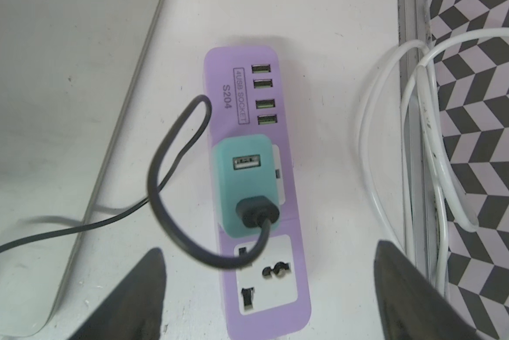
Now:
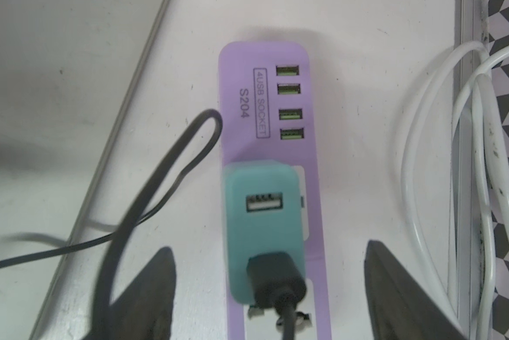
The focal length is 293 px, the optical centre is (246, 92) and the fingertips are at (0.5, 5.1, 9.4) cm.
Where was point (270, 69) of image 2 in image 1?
[247, 68]
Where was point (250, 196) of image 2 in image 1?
[235, 158]
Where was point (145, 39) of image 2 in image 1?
[139, 49]
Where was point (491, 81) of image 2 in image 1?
[430, 71]
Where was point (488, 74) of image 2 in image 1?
[430, 66]
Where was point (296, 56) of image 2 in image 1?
[267, 57]
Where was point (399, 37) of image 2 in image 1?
[353, 39]
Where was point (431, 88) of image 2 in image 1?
[380, 78]
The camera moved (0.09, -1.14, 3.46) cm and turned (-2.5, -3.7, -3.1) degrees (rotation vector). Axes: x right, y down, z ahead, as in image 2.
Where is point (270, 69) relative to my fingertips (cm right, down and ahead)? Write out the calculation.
In image 1: (247, 68)
Lens distortion: small
With the camera's turn undone = (247, 68) rotated by (2.5, 3.7, 3.1) degrees = (268, 56)
Shift in y = 56 - 69 = -13 px
Pixels from centre = 56 - 92 = -36 px
Depth = (focal length * move down - pixels from centre * move ahead) / shift = (293 * (-1.14) - (-36) * 3.46) / (-13) = (-334.02 - (-124.56)) / (-13) = -209.46 / (-13) = 16.1 cm
Right of the camera = (x - centre x) * depth / focal length = (270 - 246) * 16.1 / 293 = 1.3 cm
Down from the camera = (y - centre y) * depth / focal length = (69 - 92) * 16.1 / 293 = -1.3 cm
Offset = (right, down, depth) - fingertips = (1.3, -1.3, 16.1) - (0.5, 5.1, 9.4) = (0.8, -6.4, 6.7) cm
If I closed now, would that point be between the fingertips? no
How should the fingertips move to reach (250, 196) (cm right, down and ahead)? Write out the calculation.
In image 1: (235, 158)
Lens distortion: small
With the camera's turn undone = (235, 158) rotated by (2.5, 3.7, 3.1) degrees = (251, 144)
Shift in y = 144 - 196 = -52 px
Pixels from centre = 144 - 92 = 52 px
Depth = (focal length * move down - pixels from centre * move ahead) / shift = (293 * (-1.14) - 52 * 3.46) / (-52) = (-334.02 - 179.92) / (-52) = -513.94 / (-52) = 9.9 cm
Right of the camera: about 0.1 cm
Down from the camera: about 3.3 cm
Offset = (right, down, depth) - fingertips = (0.1, 3.3, 9.9) - (0.5, 5.1, 9.4) = (-0.4, -1.8, 0.5) cm
If I closed now, would that point be between the fingertips? maybe
